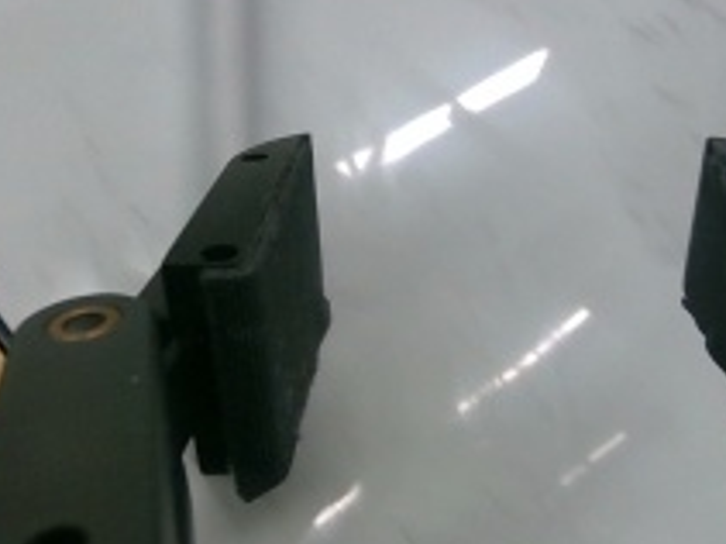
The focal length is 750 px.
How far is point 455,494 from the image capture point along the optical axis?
0.16 m

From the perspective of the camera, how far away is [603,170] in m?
0.18

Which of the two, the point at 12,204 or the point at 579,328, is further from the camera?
the point at 579,328

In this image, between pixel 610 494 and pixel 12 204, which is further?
pixel 610 494

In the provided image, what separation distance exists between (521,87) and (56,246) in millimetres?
105

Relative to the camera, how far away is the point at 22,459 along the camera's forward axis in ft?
0.21

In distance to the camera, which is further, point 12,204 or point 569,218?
point 569,218

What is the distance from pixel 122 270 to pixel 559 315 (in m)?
0.09

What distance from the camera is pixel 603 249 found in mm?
175

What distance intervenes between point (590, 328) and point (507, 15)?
7.7 cm

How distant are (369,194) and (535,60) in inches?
2.13

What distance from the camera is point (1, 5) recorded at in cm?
14.9

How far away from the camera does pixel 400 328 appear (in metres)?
0.16

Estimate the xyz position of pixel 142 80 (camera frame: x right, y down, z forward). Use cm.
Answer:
(-4.3, -3.8, 15.3)

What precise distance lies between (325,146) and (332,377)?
0.159 feet

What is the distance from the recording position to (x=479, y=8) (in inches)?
6.83

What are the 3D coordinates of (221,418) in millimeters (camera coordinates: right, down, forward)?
(-15, 16, 87)

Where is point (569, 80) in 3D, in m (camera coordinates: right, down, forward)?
(0.051, -0.047, 0.177)

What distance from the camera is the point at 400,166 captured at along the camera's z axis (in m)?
0.16

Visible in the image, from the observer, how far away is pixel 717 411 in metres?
0.18

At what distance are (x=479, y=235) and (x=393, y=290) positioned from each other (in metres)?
0.02
